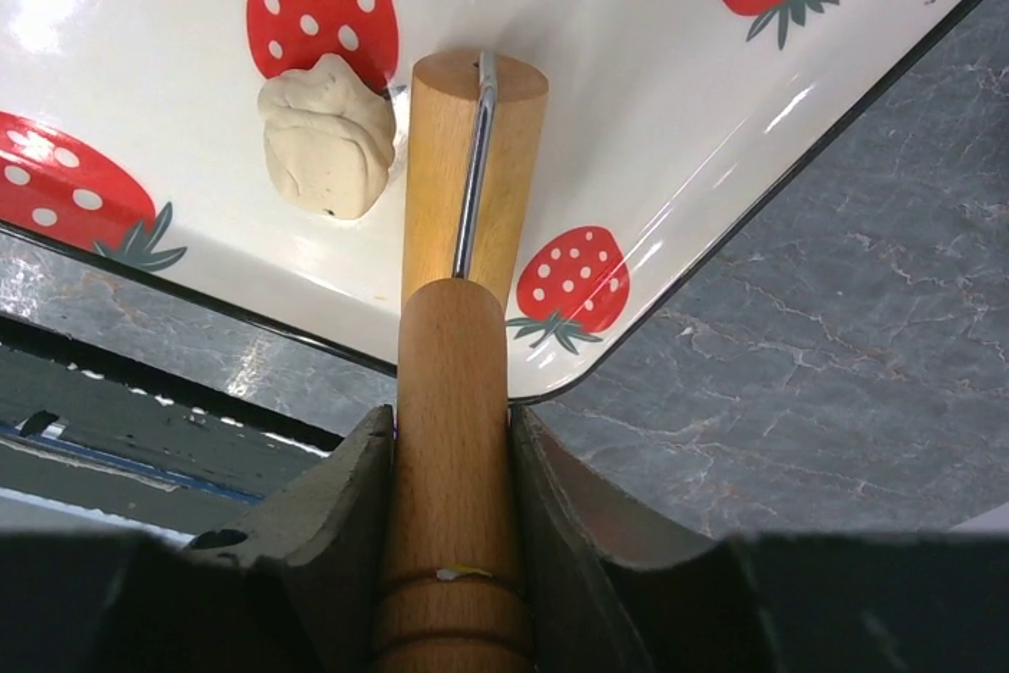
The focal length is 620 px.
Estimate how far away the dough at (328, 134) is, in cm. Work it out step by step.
Actual size ≈ 4.8 cm
Opposite edges: (319, 59), (340, 217)
Apparent size = √((340 − 319)² + (217 − 59)²) = 159 px
Distance from the camera = focal length × actual size / apparent size = 620 × 4.8 / 159 = 18.7 cm
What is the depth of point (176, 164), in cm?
21.6
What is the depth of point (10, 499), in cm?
35.0
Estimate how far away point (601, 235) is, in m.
0.244
